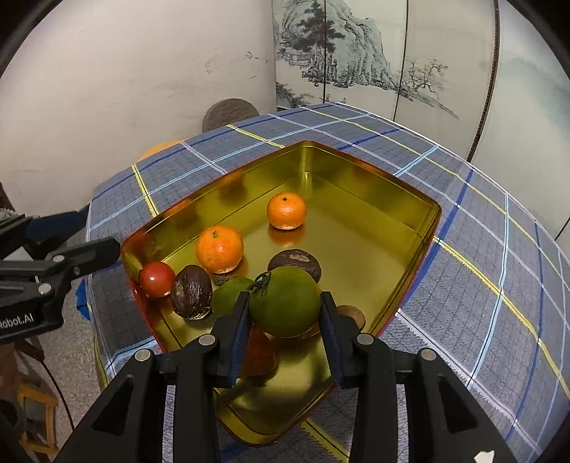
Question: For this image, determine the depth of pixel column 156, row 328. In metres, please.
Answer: 0.113 metres

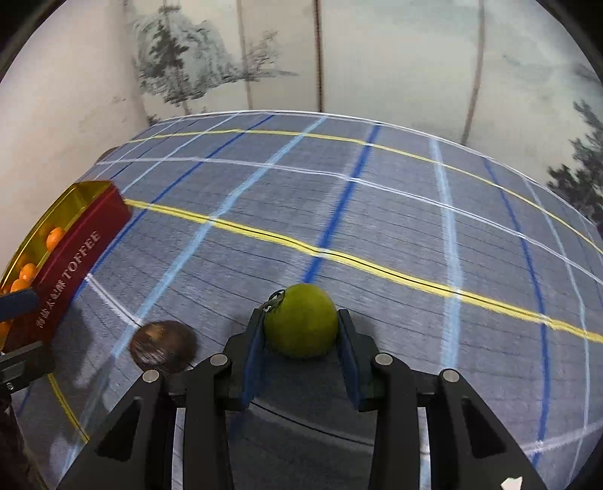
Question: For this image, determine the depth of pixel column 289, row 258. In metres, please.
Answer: 0.164 metres

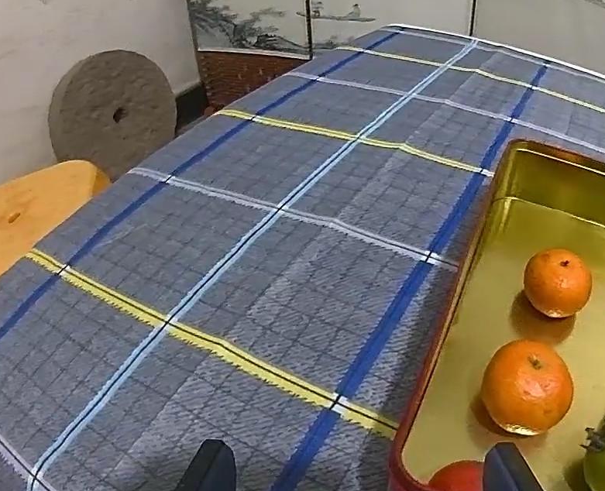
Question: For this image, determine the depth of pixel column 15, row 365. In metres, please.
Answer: 0.235 metres

